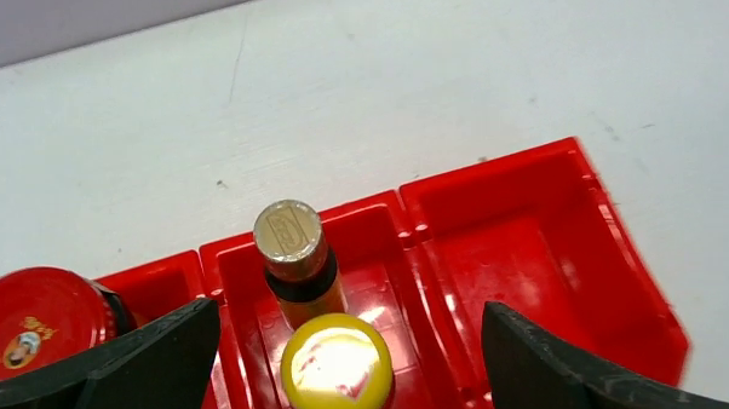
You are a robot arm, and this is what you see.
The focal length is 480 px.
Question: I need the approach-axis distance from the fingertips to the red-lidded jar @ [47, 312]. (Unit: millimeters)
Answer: 25 millimeters.

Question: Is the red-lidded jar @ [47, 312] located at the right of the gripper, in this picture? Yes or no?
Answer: No.

